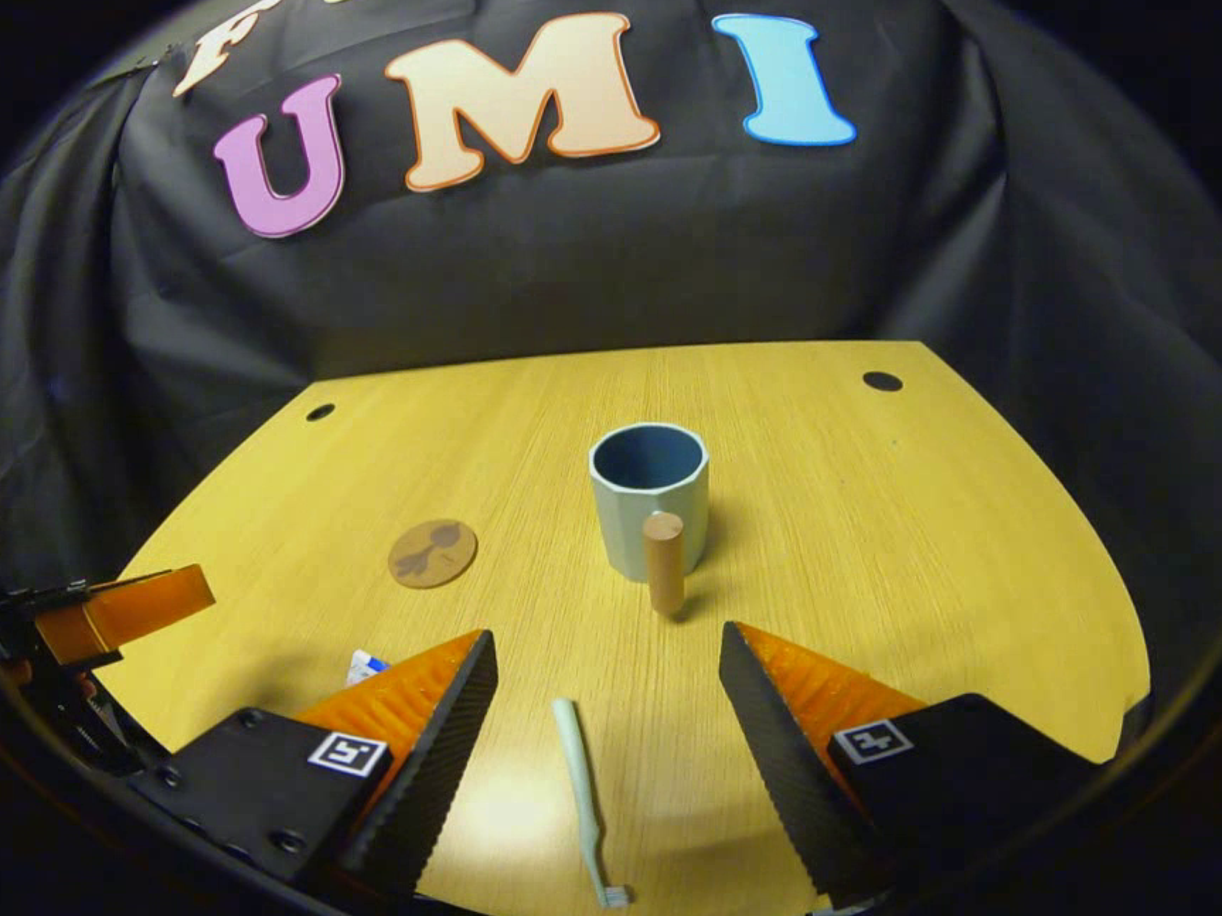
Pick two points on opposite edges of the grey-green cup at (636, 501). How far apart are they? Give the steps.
True size ≈ 7.1 cm
Opposite edges: (596, 501), (707, 501)
Size in pixels = 707 - 596 = 111 px
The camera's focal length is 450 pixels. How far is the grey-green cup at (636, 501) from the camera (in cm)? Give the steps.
Depth = focal length × true size / size in pixels = 450 × 7.1 / 111 = 28.8 cm
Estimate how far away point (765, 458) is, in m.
0.432
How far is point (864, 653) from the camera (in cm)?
23.0
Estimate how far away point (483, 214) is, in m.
0.587
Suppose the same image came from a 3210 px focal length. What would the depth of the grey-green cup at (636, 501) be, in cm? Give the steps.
Depth = focal length × true size / size in pixels = 3210 × 7.1 / 111 = 205.3 cm
